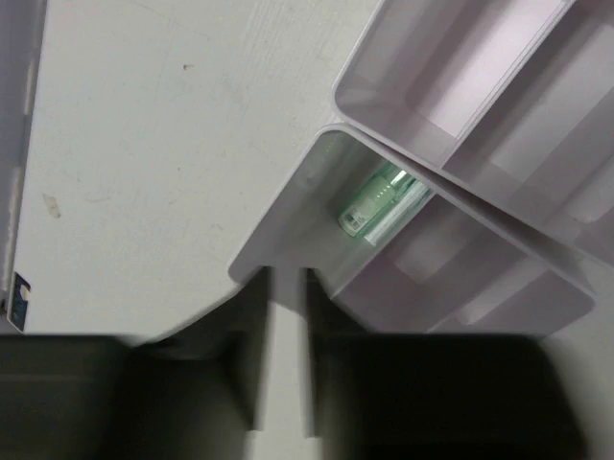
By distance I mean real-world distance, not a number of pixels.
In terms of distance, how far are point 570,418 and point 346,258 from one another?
0.718ft

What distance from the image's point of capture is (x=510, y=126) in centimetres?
22.7

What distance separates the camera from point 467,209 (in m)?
0.15

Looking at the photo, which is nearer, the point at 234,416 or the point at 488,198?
the point at 234,416

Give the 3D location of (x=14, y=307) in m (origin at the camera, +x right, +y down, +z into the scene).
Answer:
(-0.436, 0.113, 0.570)

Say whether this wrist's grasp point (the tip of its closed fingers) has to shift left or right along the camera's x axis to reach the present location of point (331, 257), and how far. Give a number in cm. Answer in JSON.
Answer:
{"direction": "right", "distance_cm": 2.6}

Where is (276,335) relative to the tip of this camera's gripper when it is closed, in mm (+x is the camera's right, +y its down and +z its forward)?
(-17, 83, 216)

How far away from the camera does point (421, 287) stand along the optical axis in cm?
28.5

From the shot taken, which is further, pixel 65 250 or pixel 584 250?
pixel 65 250

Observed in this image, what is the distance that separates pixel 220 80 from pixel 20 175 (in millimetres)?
325

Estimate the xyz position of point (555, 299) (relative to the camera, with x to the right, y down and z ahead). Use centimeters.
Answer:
(14.3, 3.7, 20.8)

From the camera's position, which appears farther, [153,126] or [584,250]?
[153,126]

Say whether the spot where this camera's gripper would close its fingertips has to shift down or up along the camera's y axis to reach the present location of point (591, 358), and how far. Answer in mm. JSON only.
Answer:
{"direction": "down", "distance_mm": 68}

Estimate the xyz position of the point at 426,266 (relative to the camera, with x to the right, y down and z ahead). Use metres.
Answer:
(0.094, 0.025, 0.279)

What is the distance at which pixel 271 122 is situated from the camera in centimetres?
29.7

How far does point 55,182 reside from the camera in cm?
43.4

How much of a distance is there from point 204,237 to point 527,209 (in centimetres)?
27.2

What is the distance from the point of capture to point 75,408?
3.1cm

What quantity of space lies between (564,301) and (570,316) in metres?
0.01

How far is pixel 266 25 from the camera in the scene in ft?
0.90

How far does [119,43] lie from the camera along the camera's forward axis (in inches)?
13.14

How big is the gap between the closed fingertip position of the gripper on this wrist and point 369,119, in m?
0.07

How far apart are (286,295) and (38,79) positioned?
382 mm

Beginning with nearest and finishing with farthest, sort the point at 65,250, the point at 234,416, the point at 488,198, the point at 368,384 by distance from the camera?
the point at 368,384, the point at 234,416, the point at 488,198, the point at 65,250

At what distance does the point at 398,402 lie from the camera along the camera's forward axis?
0.101 feet

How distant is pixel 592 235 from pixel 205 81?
29.3 centimetres

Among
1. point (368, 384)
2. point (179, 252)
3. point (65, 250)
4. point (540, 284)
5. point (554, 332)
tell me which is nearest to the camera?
point (368, 384)
